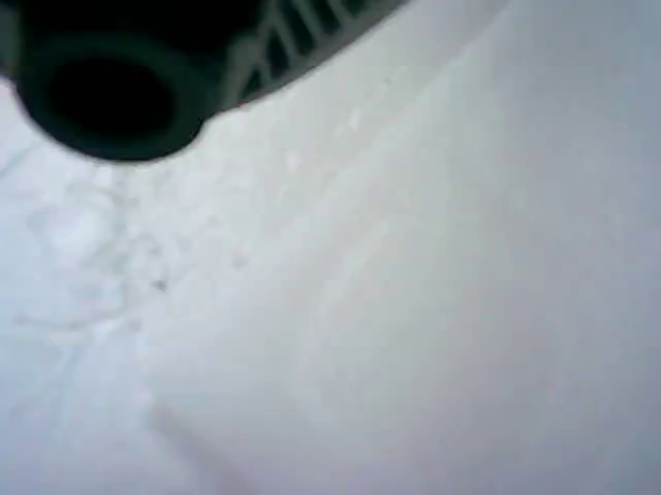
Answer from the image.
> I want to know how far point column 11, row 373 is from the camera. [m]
0.242 metres or so.
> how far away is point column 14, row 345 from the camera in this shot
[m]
Its depth is about 0.238 metres.
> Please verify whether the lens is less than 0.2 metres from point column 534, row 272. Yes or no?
No
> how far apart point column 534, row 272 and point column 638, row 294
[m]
Looks like 0.057 metres.
